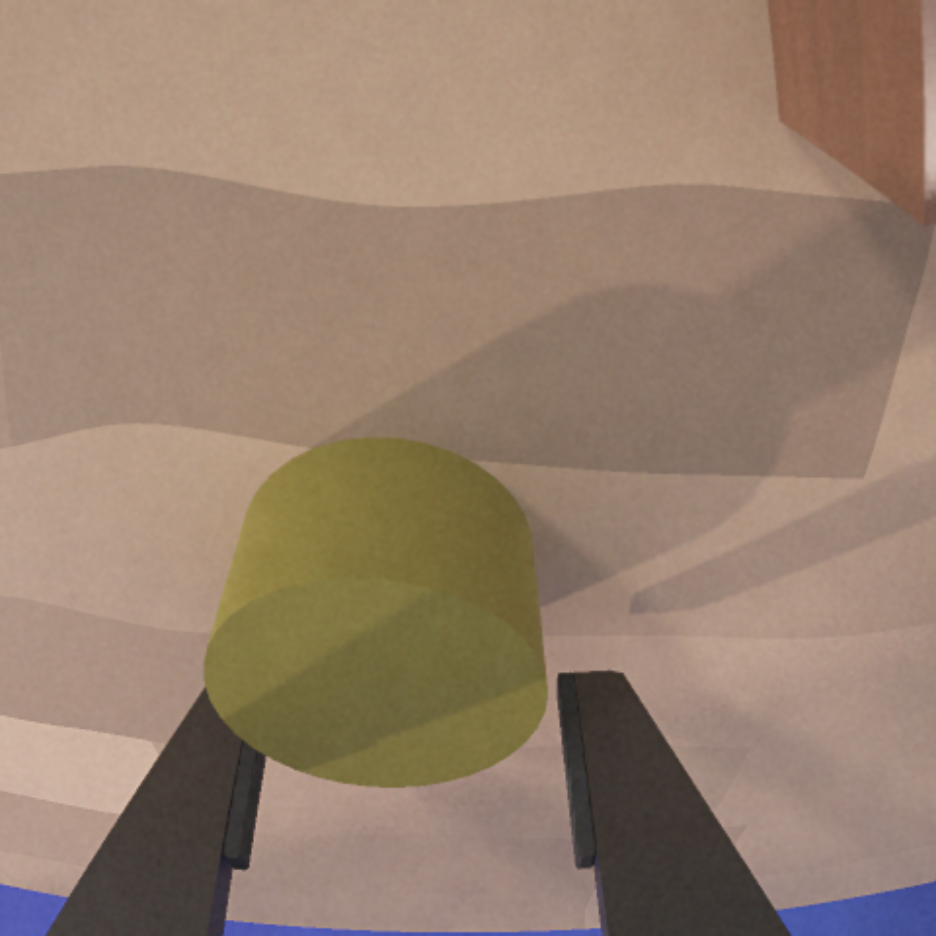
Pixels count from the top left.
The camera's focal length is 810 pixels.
lateral gap from the fingertips to pixel (223, 554) (inches; positive means right):
-1
fingertip closer (the cylinder or pixel (740, 61)):
cylinder
